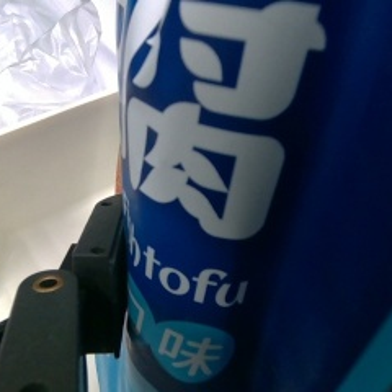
| the pouch seen at <275, 188> / the tray seen at <7, 196> distance (cm) | 18.8 |
| distance from camera to the tray seen at <7, 196> (cm) | 19.6 |
| depth reading for the spot at pixel <27, 43> (cm) | 32.4 |
| straight-line distance the spot at pixel <95, 128> to the spot at pixel <180, 38> (cm) | 16.8 |
| the spot at pixel <320, 61> observed depth (cm) | 4.4 |
| the spot at pixel <95, 128> observed depth (cm) | 20.2 |
